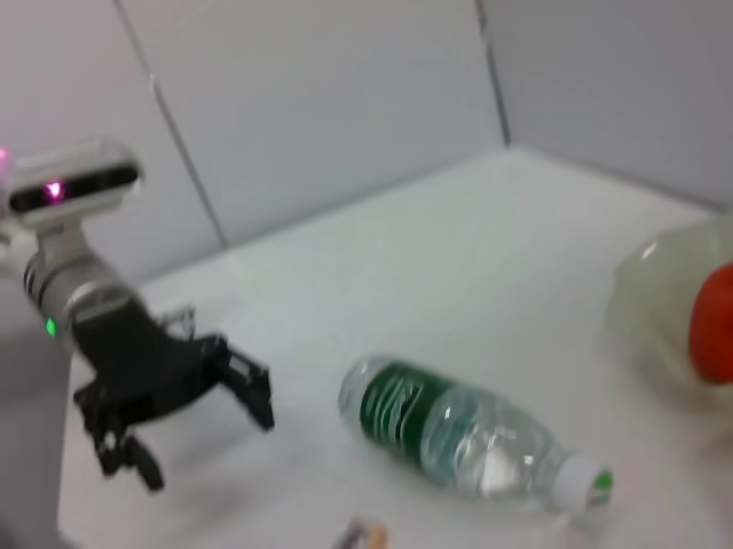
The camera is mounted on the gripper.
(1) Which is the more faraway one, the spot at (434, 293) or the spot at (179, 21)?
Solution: the spot at (179, 21)
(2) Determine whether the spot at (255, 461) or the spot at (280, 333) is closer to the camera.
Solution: the spot at (255, 461)
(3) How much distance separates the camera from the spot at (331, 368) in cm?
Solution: 56.9 cm
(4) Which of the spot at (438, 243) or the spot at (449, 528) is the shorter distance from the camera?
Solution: the spot at (449, 528)
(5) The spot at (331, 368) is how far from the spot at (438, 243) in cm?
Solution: 21.9 cm
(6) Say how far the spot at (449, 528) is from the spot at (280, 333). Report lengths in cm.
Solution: 29.7 cm
